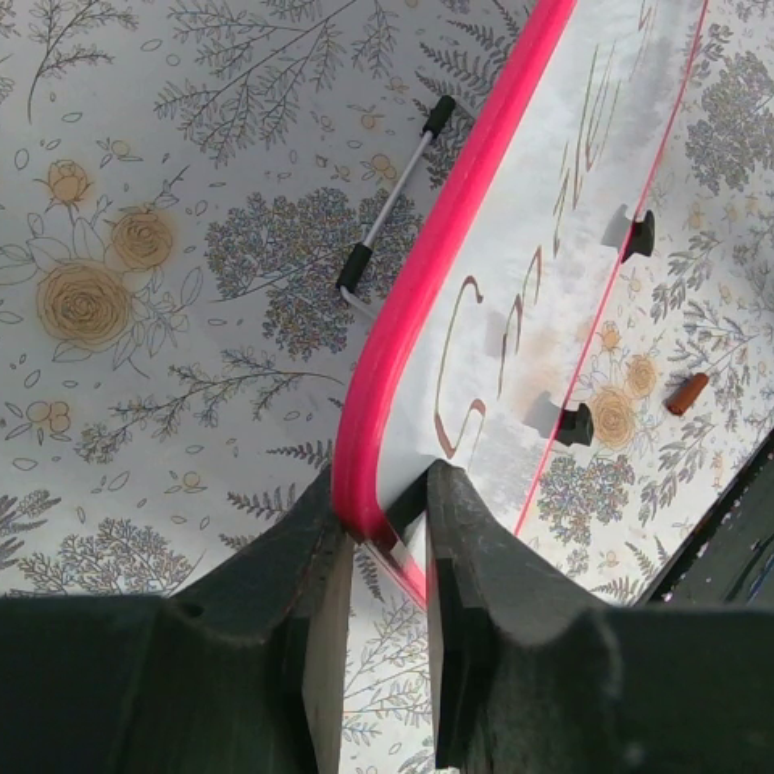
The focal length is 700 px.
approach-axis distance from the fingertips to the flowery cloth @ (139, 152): 21.7 cm.
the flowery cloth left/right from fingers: Left by 12.5 cm.
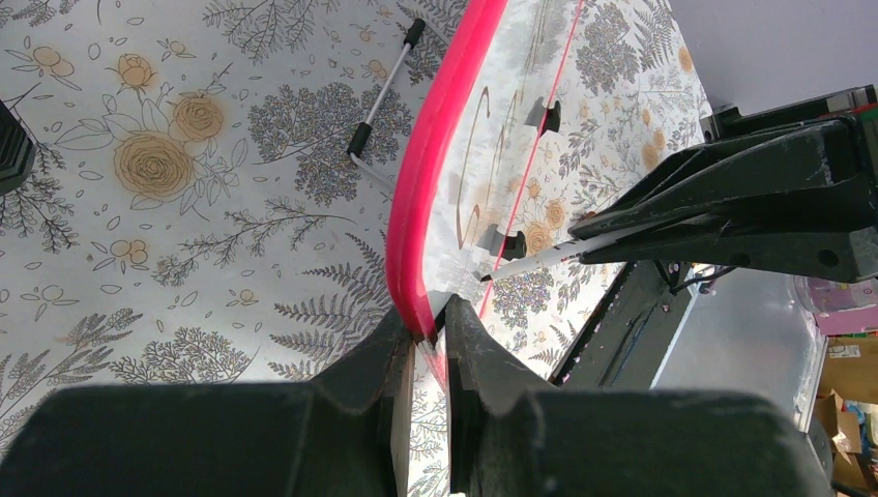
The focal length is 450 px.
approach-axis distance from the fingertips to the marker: 7.6 cm.
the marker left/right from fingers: Right by 7.3 cm.
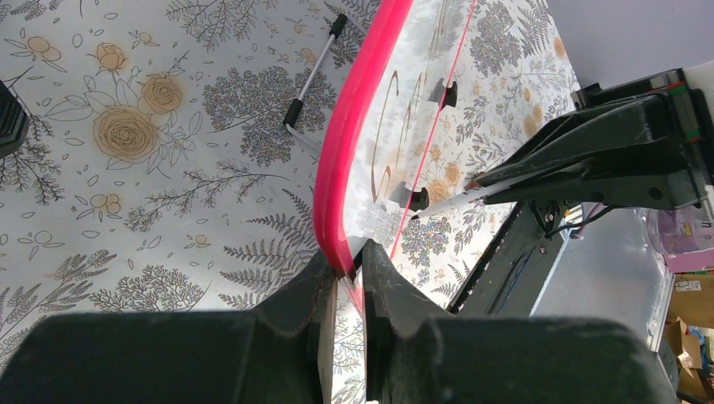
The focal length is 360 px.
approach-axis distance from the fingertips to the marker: 9.9 cm.
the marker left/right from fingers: Right by 8.9 cm.
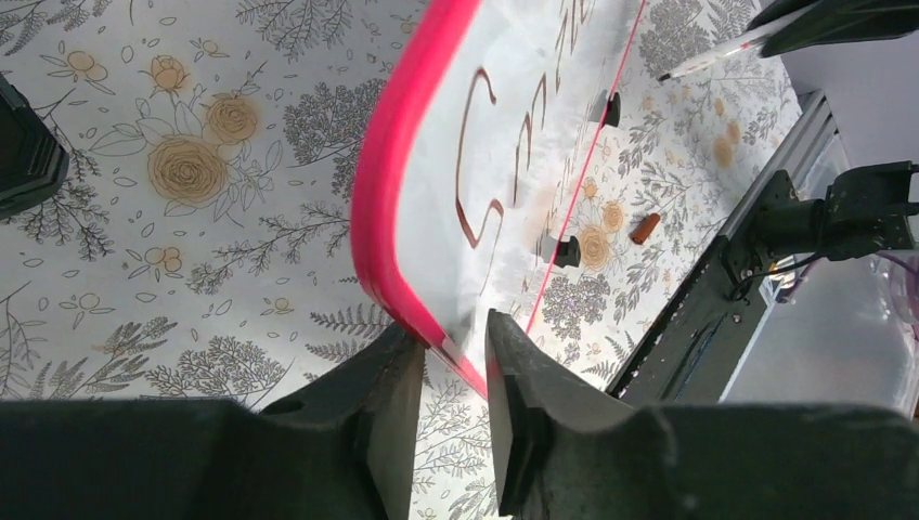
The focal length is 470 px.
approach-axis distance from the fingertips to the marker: 18.2 cm.
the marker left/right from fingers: Right by 16.5 cm.
